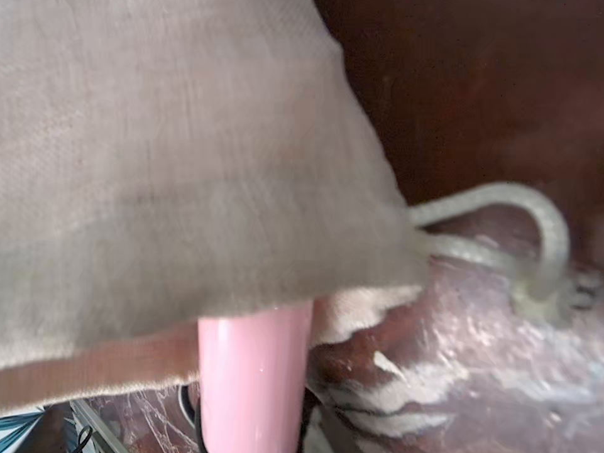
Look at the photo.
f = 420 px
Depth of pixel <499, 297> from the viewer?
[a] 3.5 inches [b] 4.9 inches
[b] 4.9 inches
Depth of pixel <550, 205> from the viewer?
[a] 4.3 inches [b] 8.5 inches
[a] 4.3 inches
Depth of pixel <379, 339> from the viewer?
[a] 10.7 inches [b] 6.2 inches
[b] 6.2 inches
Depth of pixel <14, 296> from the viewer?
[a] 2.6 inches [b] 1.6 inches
[a] 2.6 inches
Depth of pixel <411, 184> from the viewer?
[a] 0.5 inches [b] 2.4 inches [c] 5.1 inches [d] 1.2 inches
[c] 5.1 inches
